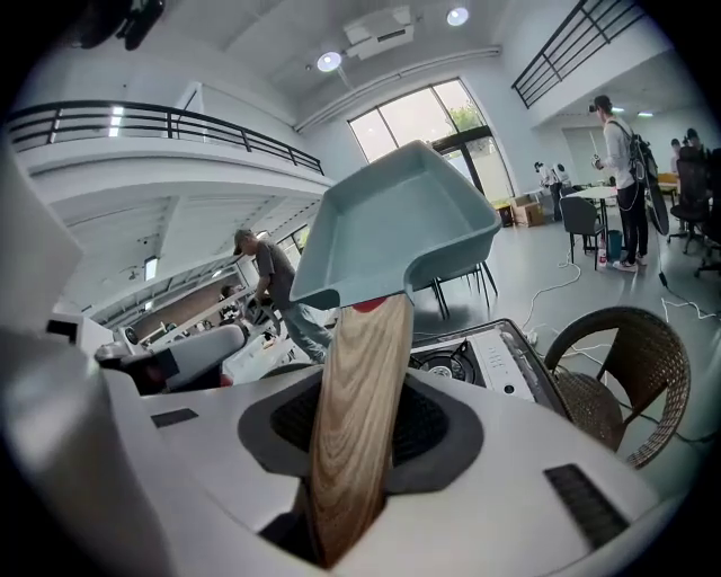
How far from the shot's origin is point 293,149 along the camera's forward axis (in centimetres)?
325.6

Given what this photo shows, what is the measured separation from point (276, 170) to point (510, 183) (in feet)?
17.204

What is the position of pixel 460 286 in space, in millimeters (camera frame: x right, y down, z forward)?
(1339, 57, 2191)

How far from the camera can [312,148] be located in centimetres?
423.1

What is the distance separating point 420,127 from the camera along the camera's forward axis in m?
3.411

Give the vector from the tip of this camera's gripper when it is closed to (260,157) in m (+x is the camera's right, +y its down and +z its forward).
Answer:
(-1.468, -1.854, 1.798)

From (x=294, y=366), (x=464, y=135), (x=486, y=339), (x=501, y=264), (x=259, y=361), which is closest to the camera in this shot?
(x=486, y=339)

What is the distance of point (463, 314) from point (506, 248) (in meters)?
2.004

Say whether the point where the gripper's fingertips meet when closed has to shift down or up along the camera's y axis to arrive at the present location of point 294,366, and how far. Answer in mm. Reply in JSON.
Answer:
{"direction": "down", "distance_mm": 446}

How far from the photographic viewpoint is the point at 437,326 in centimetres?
169.5

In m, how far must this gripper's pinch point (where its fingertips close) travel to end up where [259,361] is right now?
2.232

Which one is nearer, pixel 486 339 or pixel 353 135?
pixel 486 339

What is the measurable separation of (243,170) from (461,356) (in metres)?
2.792

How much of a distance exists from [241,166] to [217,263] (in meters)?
1.305

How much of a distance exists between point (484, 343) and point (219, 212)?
12.491 feet

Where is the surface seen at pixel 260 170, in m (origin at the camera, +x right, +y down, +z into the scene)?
(-1.481, -1.613, 1.984)

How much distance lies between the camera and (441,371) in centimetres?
39.8

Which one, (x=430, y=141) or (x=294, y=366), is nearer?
(x=294, y=366)

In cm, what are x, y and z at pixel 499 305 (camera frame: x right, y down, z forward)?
(140.2, 24.0, 148.7)

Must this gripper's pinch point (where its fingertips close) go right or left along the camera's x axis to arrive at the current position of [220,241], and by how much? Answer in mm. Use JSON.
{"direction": "left", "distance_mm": 3553}

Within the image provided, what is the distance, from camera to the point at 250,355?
1974 mm

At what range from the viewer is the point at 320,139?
4.079 meters

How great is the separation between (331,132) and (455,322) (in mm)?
5597

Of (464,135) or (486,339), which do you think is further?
(464,135)

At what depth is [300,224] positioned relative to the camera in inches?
205.46

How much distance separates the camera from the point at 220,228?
2908 mm

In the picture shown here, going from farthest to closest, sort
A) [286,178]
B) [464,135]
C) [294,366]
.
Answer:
[464,135] → [286,178] → [294,366]
